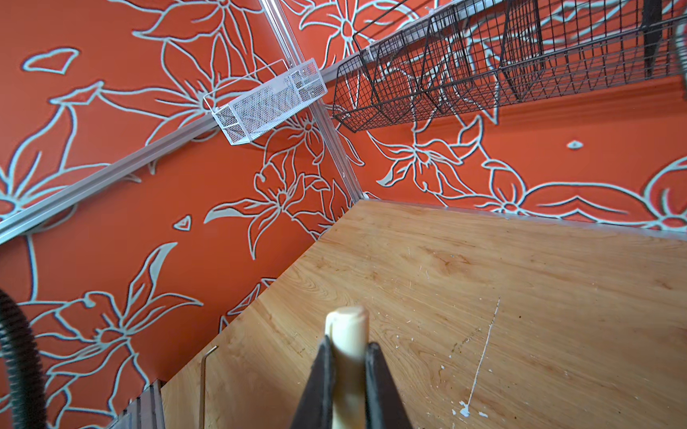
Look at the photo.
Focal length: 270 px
Query: What's the camera's distance to the spot at column 506, row 312, in cm?
Result: 41.6
Query: Please tell me the depth of the spot at column 219, row 126 as seen from the camera. (Unit: cm)
Result: 66.5
Query: How far is the spot at column 667, row 290 from me, looking through this camera, in cm?
Result: 34.4
Query: What distance is the spot at column 607, row 357 from the camera at, in cm?
Result: 32.2
Query: What's the camera depth reading for the spot at column 486, row 232, in cm?
Result: 56.2
